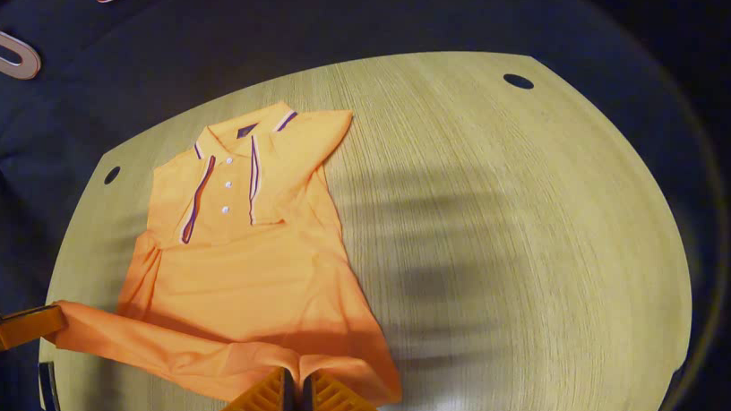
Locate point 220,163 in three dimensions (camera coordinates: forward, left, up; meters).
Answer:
(0.357, 0.193, 0.072)

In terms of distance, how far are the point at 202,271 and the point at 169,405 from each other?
0.546ft

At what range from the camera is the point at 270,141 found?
1.177 ft

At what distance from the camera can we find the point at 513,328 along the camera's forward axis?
18.8cm

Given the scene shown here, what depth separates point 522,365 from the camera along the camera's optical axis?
16.7 cm

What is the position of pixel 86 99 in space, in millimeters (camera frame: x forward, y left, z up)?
(366, 568, 318)

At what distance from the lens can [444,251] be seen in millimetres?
239

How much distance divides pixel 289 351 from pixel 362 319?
7.7 centimetres

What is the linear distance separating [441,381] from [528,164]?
10.21 inches

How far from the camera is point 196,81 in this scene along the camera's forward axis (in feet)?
1.51

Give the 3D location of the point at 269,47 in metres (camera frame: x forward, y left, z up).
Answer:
(0.437, 0.147, 0.340)

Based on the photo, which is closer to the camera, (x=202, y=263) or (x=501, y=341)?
(x=501, y=341)

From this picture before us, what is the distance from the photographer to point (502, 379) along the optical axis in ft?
0.54

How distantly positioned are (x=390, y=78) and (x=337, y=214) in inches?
11.96

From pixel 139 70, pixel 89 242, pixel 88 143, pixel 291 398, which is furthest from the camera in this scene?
pixel 88 143

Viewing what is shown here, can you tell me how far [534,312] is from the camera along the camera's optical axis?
0.19 meters

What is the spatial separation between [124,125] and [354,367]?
73.7 centimetres

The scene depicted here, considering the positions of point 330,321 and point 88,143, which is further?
point 88,143

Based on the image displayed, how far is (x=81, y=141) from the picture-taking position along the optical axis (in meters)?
0.45

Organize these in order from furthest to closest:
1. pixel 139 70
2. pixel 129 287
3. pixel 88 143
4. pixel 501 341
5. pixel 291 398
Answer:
pixel 88 143
pixel 139 70
pixel 129 287
pixel 501 341
pixel 291 398

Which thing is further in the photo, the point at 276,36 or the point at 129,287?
the point at 276,36

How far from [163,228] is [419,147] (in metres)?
0.33

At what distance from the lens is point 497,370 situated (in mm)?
170
